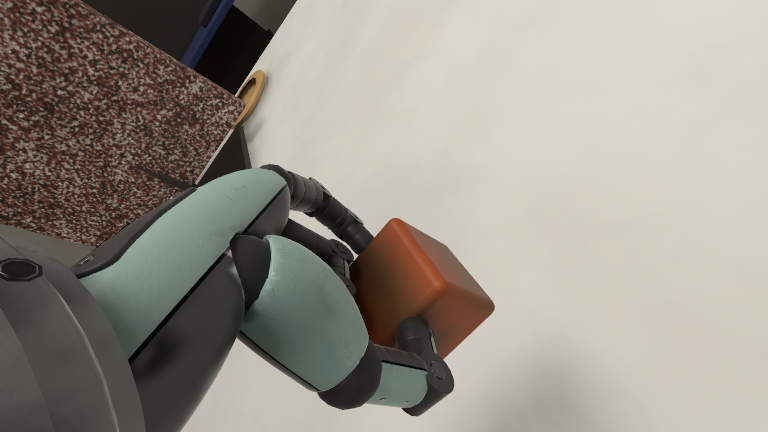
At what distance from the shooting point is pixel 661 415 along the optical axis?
215mm

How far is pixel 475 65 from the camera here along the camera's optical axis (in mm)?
444

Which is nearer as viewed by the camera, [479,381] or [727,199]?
[727,199]

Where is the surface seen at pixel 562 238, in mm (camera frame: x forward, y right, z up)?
(293, 149, -19)

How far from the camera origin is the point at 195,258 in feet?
0.211

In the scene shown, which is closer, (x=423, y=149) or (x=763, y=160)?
(x=763, y=160)

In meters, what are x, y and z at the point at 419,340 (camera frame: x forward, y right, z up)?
(0.116, 0.012, -0.041)

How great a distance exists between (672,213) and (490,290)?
0.146 meters

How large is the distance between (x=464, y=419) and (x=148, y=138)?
2.925ft

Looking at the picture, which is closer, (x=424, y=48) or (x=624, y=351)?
(x=624, y=351)

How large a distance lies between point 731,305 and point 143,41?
969 mm

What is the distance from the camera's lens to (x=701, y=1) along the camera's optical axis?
287 millimetres

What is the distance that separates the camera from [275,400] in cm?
47.1

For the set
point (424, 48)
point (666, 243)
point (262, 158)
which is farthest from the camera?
point (262, 158)

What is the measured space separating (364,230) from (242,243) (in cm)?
8.8

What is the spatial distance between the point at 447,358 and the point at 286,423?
0.249 metres

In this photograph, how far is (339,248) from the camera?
0.147m

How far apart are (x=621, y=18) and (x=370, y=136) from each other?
1.093ft

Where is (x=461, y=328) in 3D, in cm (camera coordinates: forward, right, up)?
(14.8, 3.2, -4.7)

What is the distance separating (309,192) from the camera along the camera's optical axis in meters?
0.138

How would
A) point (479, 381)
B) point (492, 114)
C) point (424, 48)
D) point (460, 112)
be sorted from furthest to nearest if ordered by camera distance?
point (424, 48), point (460, 112), point (492, 114), point (479, 381)

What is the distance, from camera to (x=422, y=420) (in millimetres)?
319

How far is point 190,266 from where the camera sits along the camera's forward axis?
63 millimetres
